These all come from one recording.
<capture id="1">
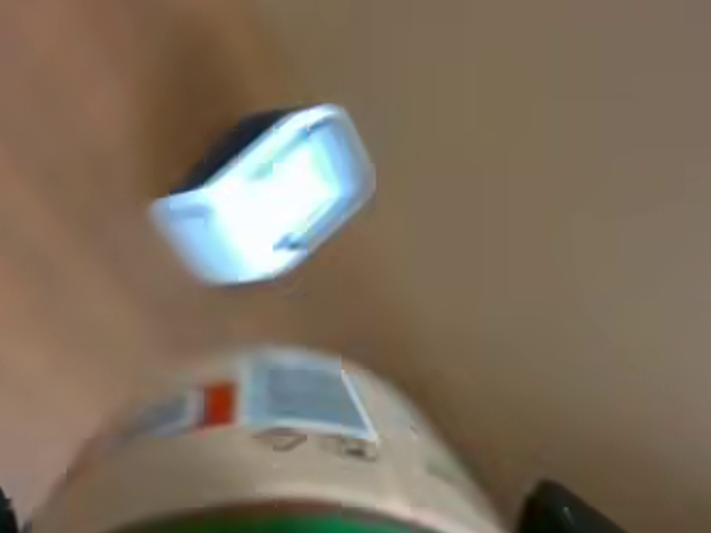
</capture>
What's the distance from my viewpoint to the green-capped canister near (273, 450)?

about 6.5 centimeters

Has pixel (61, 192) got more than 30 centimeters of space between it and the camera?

yes

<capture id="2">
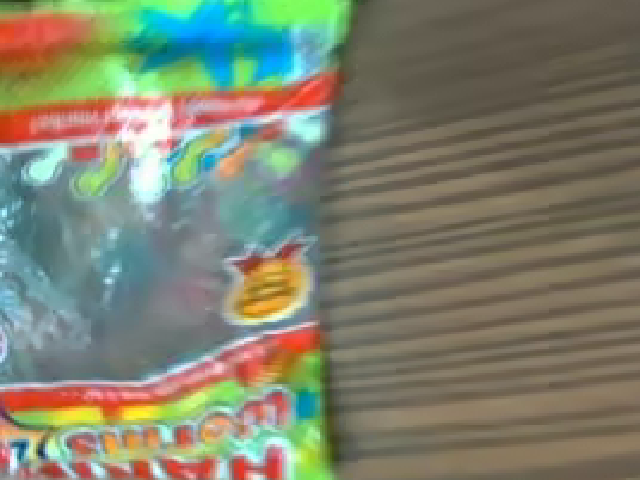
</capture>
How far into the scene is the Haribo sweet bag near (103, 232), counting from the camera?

about 18.1 centimeters

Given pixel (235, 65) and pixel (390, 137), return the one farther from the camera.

pixel (390, 137)

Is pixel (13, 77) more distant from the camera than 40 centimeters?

no

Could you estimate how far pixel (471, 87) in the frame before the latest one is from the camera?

about 51.0 centimeters

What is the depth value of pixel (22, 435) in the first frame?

about 41.7 centimeters

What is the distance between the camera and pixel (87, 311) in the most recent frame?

about 19.0 centimeters

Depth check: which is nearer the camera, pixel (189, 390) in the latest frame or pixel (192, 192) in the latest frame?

pixel (192, 192) in the latest frame

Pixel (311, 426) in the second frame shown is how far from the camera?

about 23.9 centimeters

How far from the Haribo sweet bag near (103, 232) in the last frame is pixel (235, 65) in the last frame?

about 5.0 centimeters

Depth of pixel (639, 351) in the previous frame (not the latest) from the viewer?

about 63.8 centimeters

